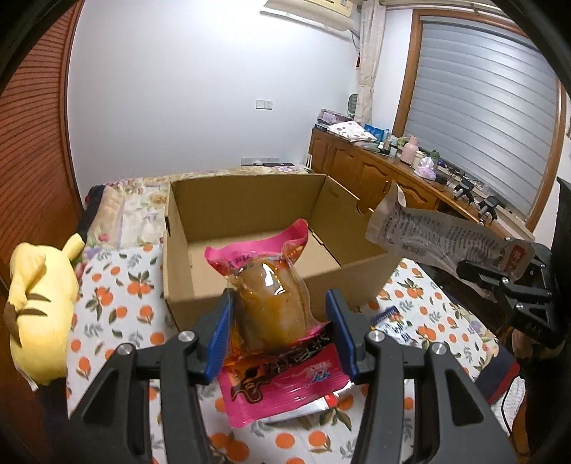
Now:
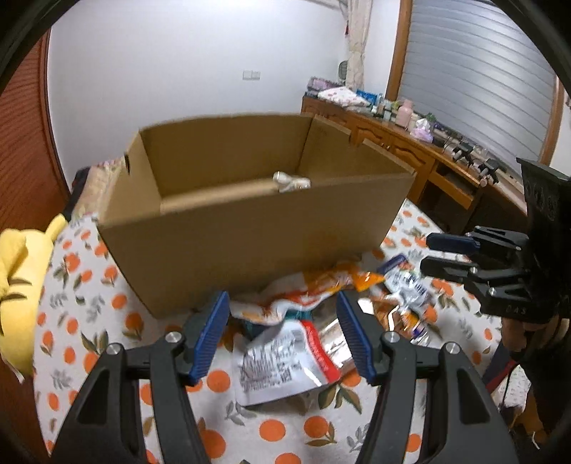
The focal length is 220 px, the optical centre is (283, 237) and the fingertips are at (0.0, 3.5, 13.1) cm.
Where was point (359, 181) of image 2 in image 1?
[358, 263]
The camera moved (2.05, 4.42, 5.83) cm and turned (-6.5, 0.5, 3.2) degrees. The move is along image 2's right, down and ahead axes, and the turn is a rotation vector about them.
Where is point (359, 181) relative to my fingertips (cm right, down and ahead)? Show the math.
Same point in image 1: (358, 263)
Lens distortion: too large to triangulate
Depth ≈ 17.4 cm
Right of the camera ≈ 6.5 cm
Down from the camera ≈ -4.7 cm
From the fingertips = (right, down, depth) − fingertips = (6.5, -4.7, 17.4) − (0.0, 3.5, 13.1) = (6.5, -8.2, 4.3) cm
Between the fingers? no
